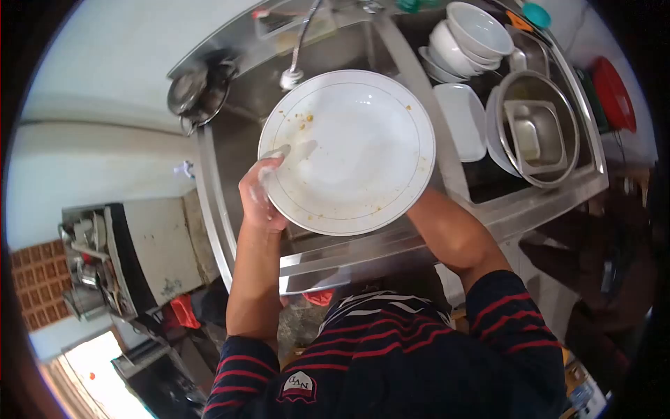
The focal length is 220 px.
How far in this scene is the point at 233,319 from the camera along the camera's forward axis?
0.30 m

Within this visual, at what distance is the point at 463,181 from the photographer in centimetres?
36.3

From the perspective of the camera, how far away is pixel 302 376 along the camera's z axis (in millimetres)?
204

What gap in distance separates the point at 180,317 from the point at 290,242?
168.1cm

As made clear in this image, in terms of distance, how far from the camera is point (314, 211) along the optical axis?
0.26 meters

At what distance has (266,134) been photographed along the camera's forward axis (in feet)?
0.88

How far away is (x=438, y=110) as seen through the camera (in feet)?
1.18

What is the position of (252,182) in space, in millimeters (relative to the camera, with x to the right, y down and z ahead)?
(-102, -38, 245)

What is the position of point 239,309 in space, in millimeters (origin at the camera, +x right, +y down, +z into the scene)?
(-154, 152, 294)

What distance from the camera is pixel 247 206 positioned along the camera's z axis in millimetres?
253

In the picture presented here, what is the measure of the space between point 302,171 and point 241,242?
133 millimetres

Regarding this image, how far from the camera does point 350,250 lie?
1.435ft

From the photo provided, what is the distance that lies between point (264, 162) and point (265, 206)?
0.180 feet

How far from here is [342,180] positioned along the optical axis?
0.887 feet

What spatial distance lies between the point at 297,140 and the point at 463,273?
0.34m

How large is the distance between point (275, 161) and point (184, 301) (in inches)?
79.63

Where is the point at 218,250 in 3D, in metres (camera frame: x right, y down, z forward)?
(-0.305, 0.092, 0.490)
